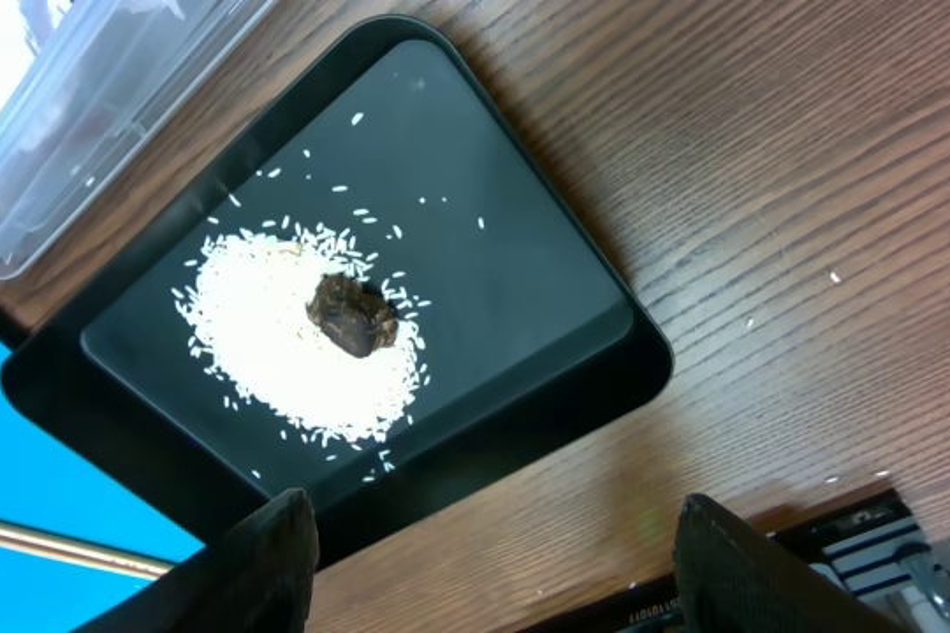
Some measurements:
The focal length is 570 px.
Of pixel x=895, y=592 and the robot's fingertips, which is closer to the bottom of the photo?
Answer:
pixel x=895, y=592
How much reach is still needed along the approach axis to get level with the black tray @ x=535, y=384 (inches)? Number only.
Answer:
7.3
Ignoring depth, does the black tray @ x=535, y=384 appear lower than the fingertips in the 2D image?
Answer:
no
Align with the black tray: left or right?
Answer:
right
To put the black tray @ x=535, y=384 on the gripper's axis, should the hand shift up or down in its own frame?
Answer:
down
